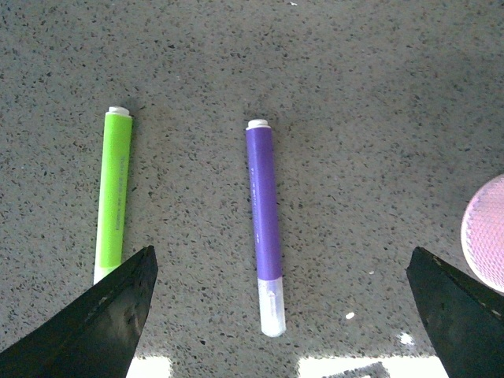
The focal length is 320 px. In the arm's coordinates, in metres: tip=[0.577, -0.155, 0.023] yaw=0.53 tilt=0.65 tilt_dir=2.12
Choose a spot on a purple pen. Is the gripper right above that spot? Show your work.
Purple pen: pixel (260, 143)
Where the gripper would land: (266, 247)
Error right in the image ~ -0.005 m
Error up in the image ~ 0.062 m
Image right, in the arm's axes = (cos(yaw), sin(yaw)) = (cos(0.53), sin(0.53)) = (0.863, 0.506)
Image up, in the arm's axes = (-sin(yaw), cos(yaw)) = (-0.506, 0.863)
Move = error right * image right + error up * image up = -0.005 * (0.863, 0.506) + 0.062 * (-0.506, 0.863) = (-0.036, 0.051) m
New position = tip + move = (0.577, -0.155) + (-0.036, 0.051) = (0.541, -0.104) m
Length of the move = sqrt((-0.036)**2 + 0.051**2) = 0.062 m
Lined up (within 0.02 m)? 0.062 >= 0.02, so no
